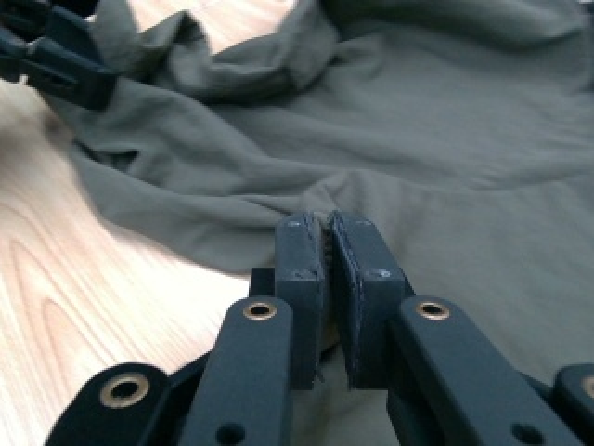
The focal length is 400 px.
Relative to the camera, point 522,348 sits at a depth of 16.1 centimetres.
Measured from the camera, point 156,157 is 22.6 centimetres away.
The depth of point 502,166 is 21.5 centimetres.
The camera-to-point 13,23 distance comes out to 22.9 centimetres.
